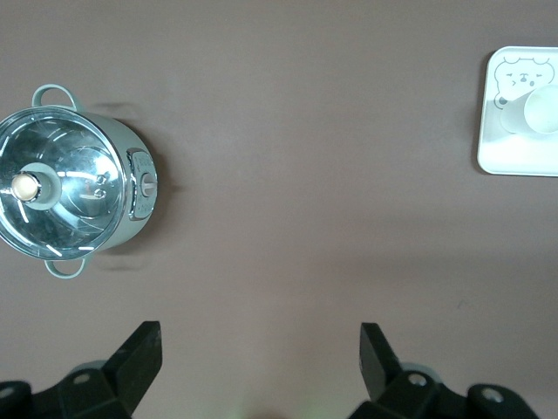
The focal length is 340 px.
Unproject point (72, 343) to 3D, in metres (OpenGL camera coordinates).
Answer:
(-0.437, -0.272, -0.700)

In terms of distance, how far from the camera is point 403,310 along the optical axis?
0.66m

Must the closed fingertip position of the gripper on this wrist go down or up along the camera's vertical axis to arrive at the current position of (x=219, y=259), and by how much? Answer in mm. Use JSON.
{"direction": "down", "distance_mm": 29}

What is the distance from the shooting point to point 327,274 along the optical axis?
25.89 inches

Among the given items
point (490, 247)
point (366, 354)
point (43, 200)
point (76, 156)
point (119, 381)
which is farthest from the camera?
point (490, 247)

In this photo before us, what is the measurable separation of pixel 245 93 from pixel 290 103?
0.09 meters

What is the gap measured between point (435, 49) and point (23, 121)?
0.69 metres

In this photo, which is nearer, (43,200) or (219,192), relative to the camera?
(43,200)

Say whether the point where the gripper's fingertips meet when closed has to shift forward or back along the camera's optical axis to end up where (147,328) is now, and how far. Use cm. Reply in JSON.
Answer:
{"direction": "back", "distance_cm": 2.2}

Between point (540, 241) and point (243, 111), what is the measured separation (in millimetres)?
610

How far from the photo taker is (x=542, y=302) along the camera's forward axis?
645mm

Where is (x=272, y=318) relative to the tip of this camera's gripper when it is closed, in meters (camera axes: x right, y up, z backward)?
(-0.008, -0.147, -0.509)

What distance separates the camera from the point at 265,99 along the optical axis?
622 millimetres

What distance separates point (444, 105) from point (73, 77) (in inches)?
27.20

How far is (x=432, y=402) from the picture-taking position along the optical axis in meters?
0.10

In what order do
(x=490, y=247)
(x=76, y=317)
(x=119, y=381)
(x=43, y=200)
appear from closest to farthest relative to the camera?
1. (x=119, y=381)
2. (x=43, y=200)
3. (x=490, y=247)
4. (x=76, y=317)

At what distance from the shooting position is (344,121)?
621 mm

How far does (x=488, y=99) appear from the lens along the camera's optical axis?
1.974 ft

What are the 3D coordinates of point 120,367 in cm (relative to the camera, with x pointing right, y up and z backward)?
(-5.6, -5.3, -11.6)

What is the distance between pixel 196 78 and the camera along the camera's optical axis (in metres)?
0.62

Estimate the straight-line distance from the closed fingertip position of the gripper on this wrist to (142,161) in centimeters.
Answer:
48.1

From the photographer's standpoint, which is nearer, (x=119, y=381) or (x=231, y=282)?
(x=119, y=381)

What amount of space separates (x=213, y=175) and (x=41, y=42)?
1.325 feet

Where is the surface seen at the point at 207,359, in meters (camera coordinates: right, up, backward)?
(-0.154, -0.299, -0.691)

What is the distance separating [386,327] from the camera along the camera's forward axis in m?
0.67

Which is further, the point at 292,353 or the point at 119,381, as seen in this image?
the point at 292,353

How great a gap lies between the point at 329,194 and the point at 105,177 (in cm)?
40.7
